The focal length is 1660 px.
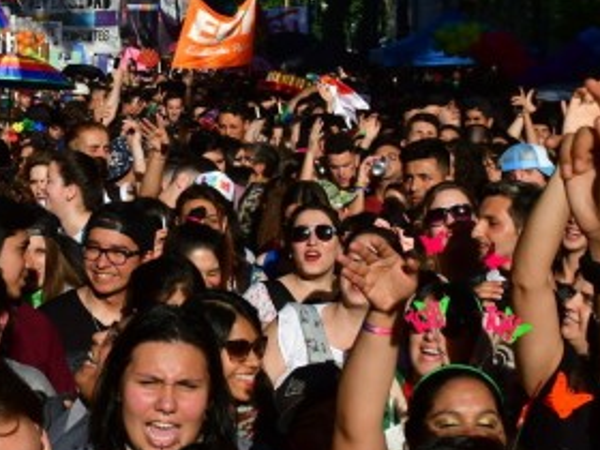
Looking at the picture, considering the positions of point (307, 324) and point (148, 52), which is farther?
point (148, 52)

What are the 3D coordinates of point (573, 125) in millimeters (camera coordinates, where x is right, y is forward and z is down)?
(676, 4186, -247)

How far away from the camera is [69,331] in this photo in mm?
6538

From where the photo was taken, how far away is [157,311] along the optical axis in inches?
180

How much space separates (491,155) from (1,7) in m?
26.9

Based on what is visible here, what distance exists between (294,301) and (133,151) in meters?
4.27

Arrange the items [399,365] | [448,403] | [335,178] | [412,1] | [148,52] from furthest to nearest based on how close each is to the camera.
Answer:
[412,1]
[148,52]
[335,178]
[399,365]
[448,403]

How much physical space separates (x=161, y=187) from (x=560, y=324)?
541 cm

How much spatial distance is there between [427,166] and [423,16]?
66.0 meters

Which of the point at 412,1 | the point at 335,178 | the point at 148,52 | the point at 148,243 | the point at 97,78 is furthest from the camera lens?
the point at 412,1

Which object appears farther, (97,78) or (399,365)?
(97,78)

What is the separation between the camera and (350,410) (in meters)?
4.12

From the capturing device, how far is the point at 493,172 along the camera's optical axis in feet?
37.7

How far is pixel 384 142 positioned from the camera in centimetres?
1278

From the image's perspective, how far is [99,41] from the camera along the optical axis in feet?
205

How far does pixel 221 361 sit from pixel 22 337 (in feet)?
4.60

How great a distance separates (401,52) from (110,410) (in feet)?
91.7

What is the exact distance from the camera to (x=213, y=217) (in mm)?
8189

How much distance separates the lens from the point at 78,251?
783 cm

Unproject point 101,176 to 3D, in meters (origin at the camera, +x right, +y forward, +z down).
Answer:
(-1.20, 9.98, -0.29)

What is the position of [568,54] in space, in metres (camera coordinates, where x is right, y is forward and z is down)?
(3.71, 23.33, -2.36)

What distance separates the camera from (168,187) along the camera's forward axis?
10.4 metres

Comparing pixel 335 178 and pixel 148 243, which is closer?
pixel 148 243
